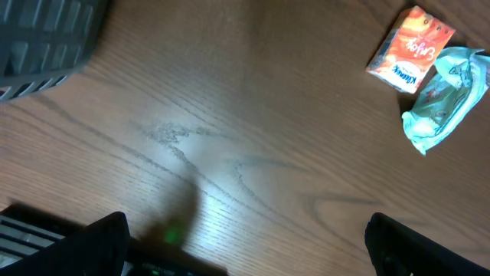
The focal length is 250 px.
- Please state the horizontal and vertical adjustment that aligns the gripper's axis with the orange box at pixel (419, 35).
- right: 17.7 cm; up: 5.5 cm
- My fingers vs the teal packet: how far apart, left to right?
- right: 22.7 cm
